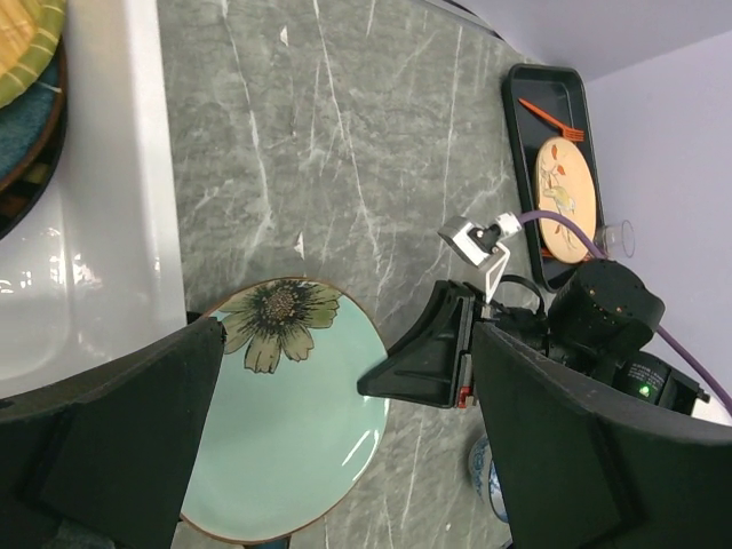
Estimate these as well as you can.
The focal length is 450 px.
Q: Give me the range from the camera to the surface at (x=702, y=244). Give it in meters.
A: 0.716 m.
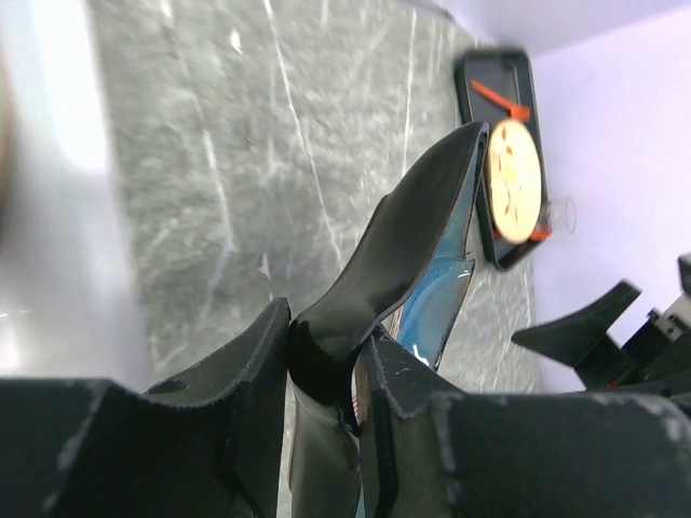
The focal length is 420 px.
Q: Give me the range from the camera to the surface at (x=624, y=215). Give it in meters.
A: 0.737 m.
